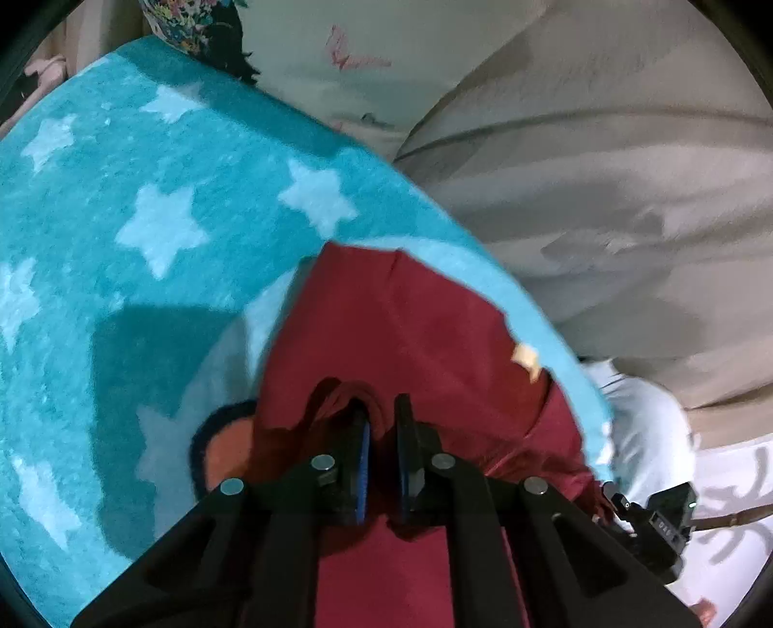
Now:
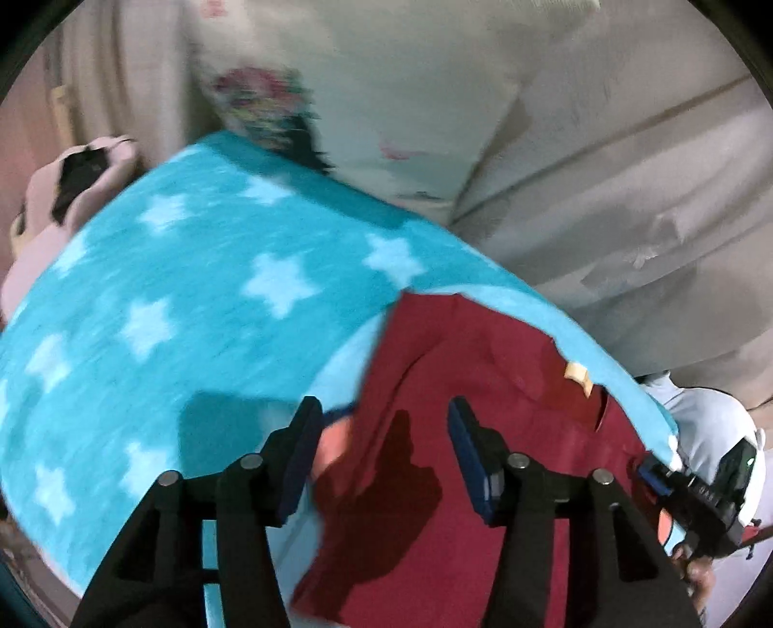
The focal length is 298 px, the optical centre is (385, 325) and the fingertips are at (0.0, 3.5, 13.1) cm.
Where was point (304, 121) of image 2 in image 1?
[227, 13]
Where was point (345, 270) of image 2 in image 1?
[252, 207]
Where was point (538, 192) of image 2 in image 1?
[516, 143]
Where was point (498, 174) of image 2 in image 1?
[473, 111]
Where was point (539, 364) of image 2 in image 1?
[485, 345]
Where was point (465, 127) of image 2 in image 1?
[454, 38]
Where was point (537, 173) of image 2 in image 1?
[521, 121]
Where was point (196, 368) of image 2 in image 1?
[60, 360]
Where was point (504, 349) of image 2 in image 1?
[447, 326]
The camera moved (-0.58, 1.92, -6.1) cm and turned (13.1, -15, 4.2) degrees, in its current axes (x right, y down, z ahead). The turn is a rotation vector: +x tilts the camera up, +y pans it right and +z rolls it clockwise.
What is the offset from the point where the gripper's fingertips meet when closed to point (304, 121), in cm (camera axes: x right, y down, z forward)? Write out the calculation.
Same point in image 1: (227, 13)
Lens distortion: too large to triangulate
Depth ≈ 20.0 cm
Right of the camera ≈ -6.8 cm
Down from the camera ≈ -17.1 cm
Offset = (right, down, depth) − fingertips = (-6.8, -17.1, 20.0) − (0.0, 3.5, 13.1) = (-6.8, -20.6, 6.9) cm
Between the fingers? no
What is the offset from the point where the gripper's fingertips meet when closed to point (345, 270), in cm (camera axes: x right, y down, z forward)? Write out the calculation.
Same point in image 1: (252, 207)
Lens distortion: too large to triangulate
Depth ≈ 24.2 cm
Right of the camera = (x − centre x) × depth / focal length = (345 − 385) × 24.2 / 298 = -3.2 cm
Down from the camera = (y − centre y) × depth / focal length = (270 − 325) × 24.2 / 298 = -4.5 cm
Offset = (right, down, depth) − fingertips = (-3.2, -4.5, 24.2) − (0.0, 3.5, 13.1) = (-3.2, -8.0, 11.1) cm
Between the fingers? no
